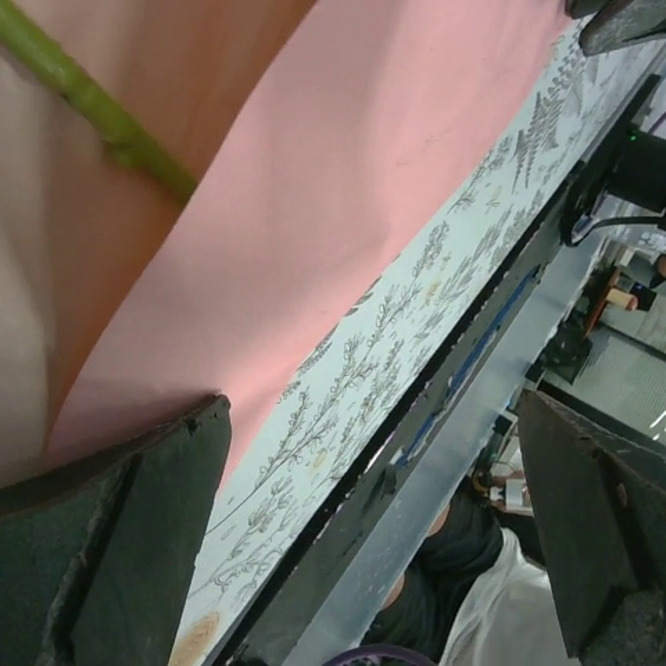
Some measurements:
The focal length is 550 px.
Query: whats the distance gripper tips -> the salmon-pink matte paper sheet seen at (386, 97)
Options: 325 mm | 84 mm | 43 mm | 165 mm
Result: 84 mm
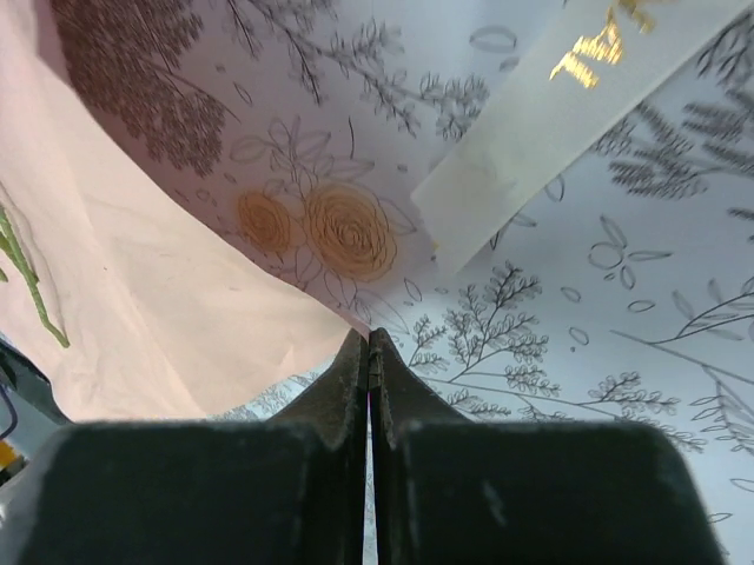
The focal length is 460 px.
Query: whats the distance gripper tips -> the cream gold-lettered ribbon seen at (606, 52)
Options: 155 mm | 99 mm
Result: 99 mm
